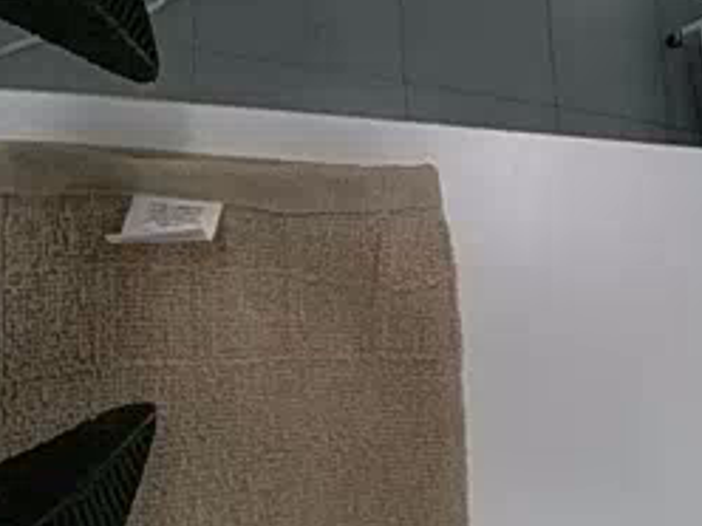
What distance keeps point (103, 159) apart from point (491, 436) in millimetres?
180

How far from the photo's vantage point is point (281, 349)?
0.222m

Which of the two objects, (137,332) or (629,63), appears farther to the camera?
(629,63)

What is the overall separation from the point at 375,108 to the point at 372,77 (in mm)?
63

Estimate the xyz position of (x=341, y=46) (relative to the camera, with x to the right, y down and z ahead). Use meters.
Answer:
(-0.018, -0.418, 1.172)

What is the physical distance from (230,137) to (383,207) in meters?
0.063

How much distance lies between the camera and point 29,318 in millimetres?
193

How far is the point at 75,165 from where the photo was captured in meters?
0.199

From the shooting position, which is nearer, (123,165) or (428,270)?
(123,165)

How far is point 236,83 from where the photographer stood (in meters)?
1.082

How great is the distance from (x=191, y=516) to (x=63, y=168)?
0.118m

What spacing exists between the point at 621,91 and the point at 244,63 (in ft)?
3.126

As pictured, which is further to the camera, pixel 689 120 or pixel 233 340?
pixel 689 120

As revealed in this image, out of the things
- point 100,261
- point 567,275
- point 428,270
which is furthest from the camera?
point 567,275

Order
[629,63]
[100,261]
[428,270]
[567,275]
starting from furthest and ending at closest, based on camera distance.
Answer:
[629,63]
[567,275]
[428,270]
[100,261]

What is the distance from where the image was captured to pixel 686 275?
12.30 inches

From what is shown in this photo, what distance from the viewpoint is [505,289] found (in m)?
0.263

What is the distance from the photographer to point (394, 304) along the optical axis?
0.782ft

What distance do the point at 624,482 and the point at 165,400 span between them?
21.1cm

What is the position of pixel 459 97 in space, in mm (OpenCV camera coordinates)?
(232, -352, 1273)

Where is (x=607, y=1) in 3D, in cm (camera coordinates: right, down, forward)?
(65.6, -67.3, 149.1)

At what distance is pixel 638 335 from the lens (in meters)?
0.294

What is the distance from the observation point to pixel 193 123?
0.718 ft
